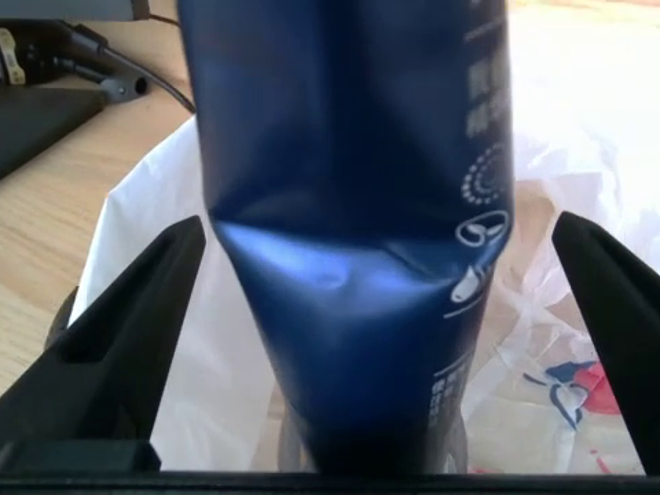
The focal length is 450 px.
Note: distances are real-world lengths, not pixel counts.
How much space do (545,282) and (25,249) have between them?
0.877 feet

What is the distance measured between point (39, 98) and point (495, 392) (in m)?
0.408

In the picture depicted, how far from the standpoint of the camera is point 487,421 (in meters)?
0.164

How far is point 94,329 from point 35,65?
451mm

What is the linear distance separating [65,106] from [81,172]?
9.8 centimetres

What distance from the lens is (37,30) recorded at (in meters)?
0.415

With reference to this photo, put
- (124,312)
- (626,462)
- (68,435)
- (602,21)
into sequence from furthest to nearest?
(602,21) > (626,462) > (124,312) > (68,435)

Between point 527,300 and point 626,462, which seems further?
point 527,300

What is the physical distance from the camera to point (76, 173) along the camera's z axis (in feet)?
1.012

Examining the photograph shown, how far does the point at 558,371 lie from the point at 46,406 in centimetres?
17.1

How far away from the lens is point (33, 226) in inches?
10.64

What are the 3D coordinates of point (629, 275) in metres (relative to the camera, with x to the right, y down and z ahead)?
(0.062, 0.006, 0.091)

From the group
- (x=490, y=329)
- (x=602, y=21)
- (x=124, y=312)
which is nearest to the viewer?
(x=124, y=312)

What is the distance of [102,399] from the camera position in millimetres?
71

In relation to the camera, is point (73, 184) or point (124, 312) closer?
point (124, 312)

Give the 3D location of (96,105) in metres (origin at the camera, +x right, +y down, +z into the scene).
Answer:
(-0.192, -0.118, 0.380)

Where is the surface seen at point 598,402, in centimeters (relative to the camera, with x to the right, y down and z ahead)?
(10.2, 5.8, 16.6)

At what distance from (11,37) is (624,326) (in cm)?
50.7

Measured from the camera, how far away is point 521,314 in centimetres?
18.4

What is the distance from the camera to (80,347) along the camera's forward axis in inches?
3.11

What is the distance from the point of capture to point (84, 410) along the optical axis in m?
0.067

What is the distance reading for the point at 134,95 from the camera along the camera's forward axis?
1.288 ft

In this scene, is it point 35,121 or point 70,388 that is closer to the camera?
point 70,388
